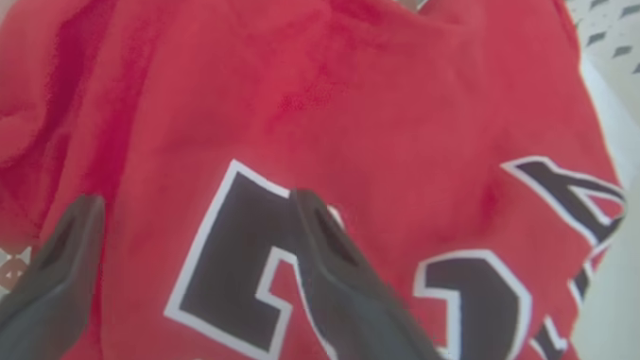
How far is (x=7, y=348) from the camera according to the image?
0.060 meters

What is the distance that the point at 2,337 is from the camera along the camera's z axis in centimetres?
6.0

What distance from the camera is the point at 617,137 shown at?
22.1 cm

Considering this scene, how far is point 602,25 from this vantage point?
0.699ft

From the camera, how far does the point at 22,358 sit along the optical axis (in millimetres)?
60

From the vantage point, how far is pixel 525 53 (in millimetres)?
185
